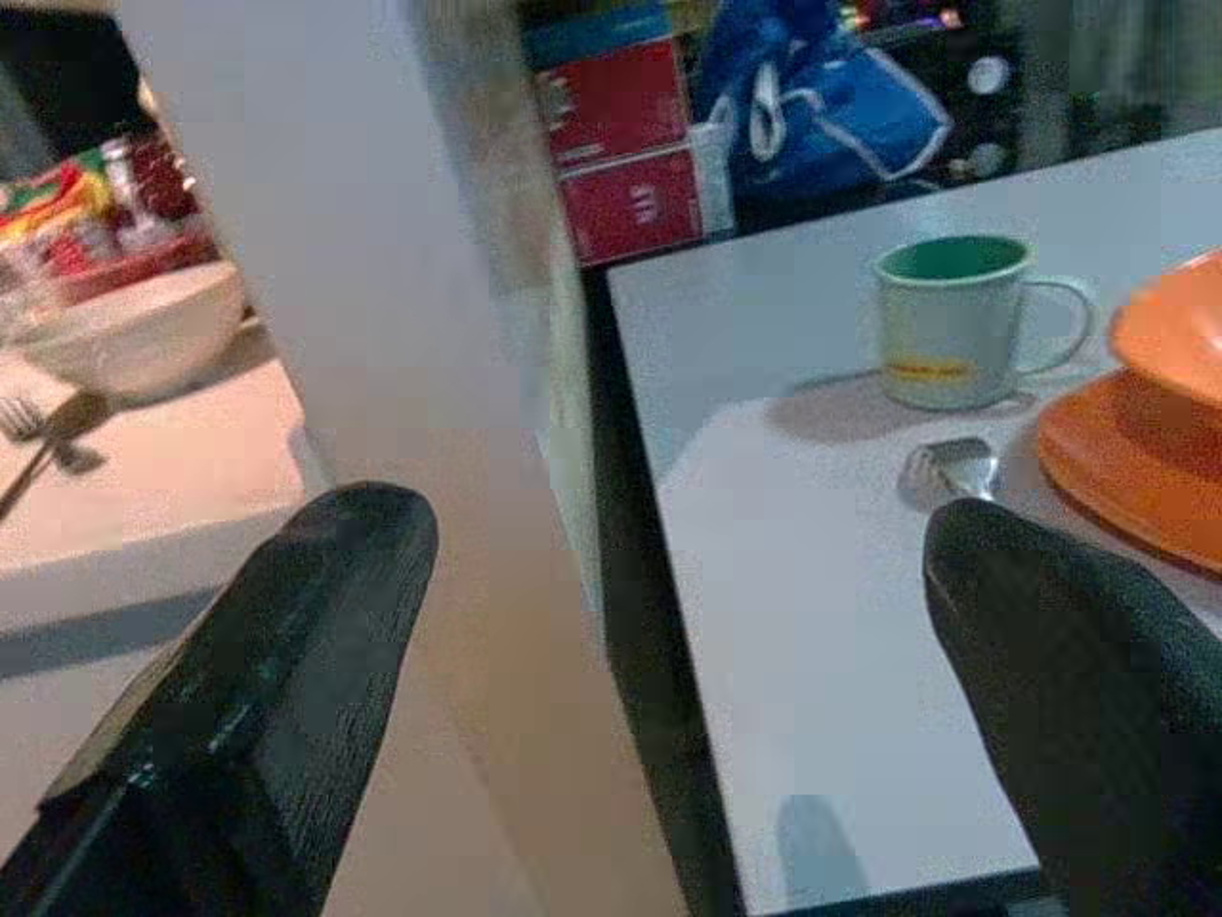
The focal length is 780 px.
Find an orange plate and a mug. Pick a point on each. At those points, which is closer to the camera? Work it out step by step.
Orange plate: pixel (1131, 447), depth ≈ 35.0 cm
Mug: pixel (951, 295), depth ≈ 40.2 cm
Depths: 35.0 < 40.2
Closer to the camera: orange plate
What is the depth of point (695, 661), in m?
0.32
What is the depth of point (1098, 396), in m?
0.39
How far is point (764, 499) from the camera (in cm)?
41.0
